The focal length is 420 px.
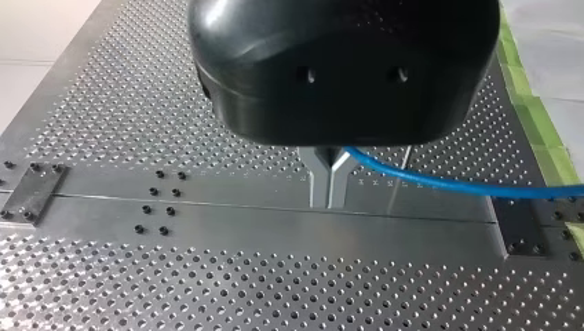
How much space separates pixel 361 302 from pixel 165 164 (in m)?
0.33

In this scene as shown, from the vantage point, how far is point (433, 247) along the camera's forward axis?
510mm

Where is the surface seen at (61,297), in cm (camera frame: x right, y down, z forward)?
(-25.9, 13.0, 46.1)

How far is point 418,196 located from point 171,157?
1.141ft

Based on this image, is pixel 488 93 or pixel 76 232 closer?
pixel 76 232

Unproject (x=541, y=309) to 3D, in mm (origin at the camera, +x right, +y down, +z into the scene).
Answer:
(270, 144, 462)

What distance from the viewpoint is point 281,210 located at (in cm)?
54.2

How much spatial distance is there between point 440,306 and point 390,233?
10.2 cm

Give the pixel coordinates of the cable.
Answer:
(448, 185)

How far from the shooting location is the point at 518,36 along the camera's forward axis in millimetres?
827

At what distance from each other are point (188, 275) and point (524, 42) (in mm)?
758

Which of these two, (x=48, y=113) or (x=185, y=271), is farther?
(x=48, y=113)

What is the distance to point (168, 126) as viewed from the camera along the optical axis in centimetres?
64.2

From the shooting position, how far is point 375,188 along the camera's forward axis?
0.57 m

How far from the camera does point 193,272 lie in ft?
1.59

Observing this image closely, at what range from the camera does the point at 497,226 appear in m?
0.53

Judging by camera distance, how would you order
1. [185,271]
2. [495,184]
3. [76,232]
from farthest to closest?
1. [495,184]
2. [76,232]
3. [185,271]

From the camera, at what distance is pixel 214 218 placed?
53.2cm
